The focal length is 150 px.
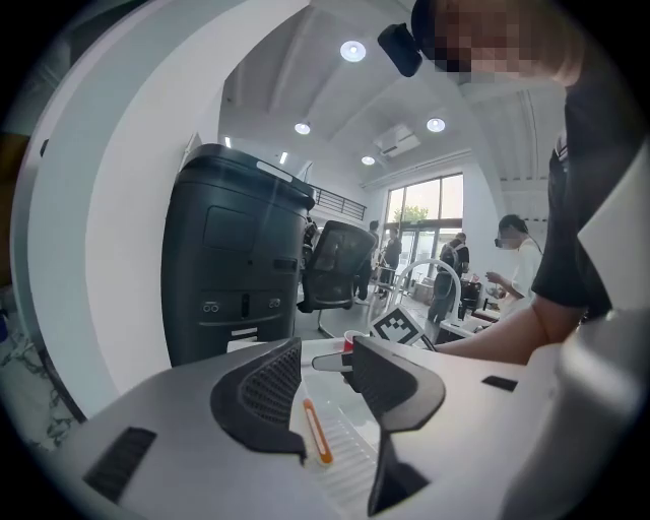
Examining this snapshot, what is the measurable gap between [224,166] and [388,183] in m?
6.826

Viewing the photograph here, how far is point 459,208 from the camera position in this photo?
3600 millimetres

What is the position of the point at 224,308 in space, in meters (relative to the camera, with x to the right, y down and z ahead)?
(-0.329, 0.159, 0.437)

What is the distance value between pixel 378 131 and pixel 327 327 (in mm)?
5770

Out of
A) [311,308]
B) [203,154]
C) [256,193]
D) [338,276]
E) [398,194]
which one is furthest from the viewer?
[398,194]

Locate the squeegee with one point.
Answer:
[316, 432]

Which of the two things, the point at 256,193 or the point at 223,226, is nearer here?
the point at 223,226

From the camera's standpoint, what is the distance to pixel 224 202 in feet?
1.308

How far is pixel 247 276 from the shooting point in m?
0.483

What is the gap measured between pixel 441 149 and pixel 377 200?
3.213 m

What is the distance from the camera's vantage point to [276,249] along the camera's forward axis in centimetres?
55.5

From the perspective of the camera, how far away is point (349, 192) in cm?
621.2

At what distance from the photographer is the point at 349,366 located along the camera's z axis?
0.215m

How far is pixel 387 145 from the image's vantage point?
13.432 feet

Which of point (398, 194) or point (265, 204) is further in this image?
point (398, 194)

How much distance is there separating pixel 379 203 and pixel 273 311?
262.75 inches

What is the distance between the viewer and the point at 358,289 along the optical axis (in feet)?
9.612

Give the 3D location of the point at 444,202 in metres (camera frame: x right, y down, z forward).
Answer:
(3.815, -1.840, 4.045)
